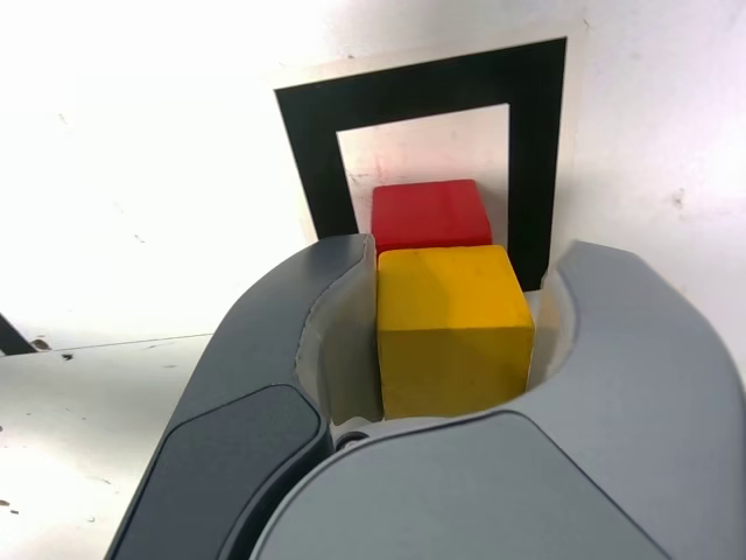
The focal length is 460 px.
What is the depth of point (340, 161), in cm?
17.1
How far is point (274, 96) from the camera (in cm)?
15.7
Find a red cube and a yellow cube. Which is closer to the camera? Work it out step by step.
Red cube: at (417, 215), depth ≈ 15.8 cm
Yellow cube: at (436, 370), depth ≈ 11.7 cm
Compare the depths: 11.7 < 15.8
Answer: yellow cube
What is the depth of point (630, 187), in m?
0.175
